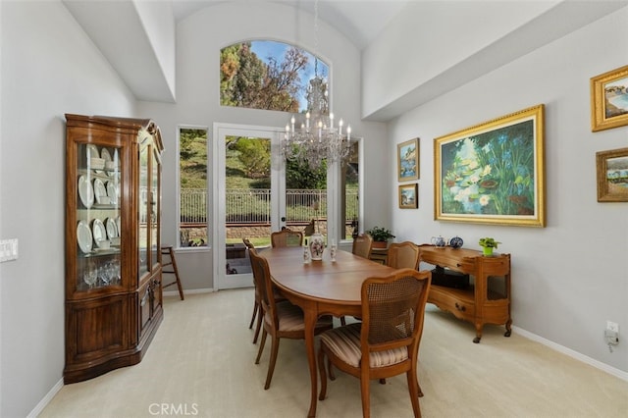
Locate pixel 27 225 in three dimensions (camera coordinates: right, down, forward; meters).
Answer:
(-1.75, 0.10, 1.76)

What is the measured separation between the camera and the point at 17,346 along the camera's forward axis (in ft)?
5.43

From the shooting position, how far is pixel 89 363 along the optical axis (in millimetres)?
2191

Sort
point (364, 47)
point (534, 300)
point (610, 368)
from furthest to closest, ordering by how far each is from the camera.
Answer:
point (364, 47)
point (534, 300)
point (610, 368)

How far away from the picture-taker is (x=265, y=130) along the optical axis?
4.75 m

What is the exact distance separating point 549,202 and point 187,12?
521cm

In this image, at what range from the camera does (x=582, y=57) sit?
2.47 metres

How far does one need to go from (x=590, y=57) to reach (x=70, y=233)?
4.39 m

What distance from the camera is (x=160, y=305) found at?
3352 millimetres

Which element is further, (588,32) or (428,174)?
(428,174)

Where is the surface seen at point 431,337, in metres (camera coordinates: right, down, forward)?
(1.18, 1.29, 2.89)

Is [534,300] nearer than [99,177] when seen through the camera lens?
No

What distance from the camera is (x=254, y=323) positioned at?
3260 mm

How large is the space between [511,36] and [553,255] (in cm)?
204

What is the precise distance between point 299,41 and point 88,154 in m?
3.89

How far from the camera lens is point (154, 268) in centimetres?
311

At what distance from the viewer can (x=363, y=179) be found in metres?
5.27

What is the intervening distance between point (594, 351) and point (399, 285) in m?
2.16

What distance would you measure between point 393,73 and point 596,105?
2.48m

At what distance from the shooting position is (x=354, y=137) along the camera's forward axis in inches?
205

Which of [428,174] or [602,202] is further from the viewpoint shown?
[428,174]

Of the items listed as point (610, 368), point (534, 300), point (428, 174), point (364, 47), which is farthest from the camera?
point (364, 47)

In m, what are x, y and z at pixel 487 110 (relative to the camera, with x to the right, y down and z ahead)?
(2.00, -1.14, 3.33)
